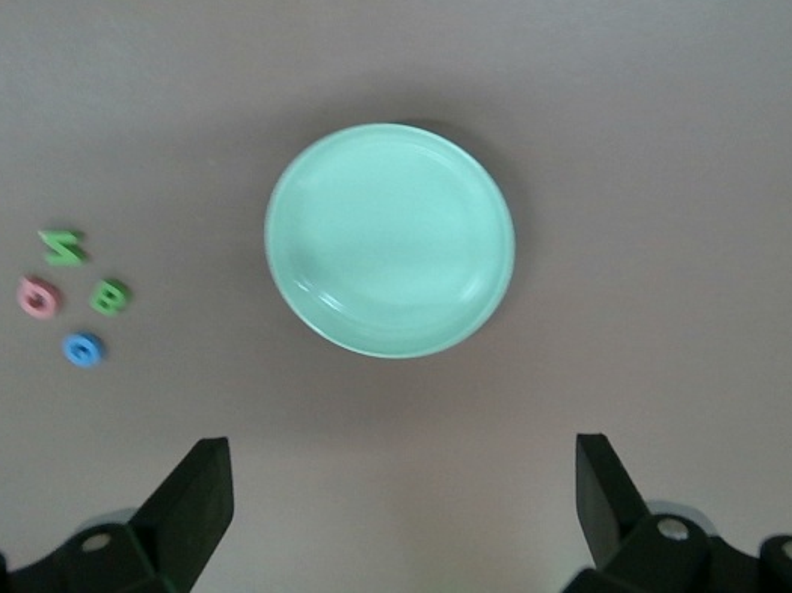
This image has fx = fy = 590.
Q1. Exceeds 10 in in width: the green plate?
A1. no

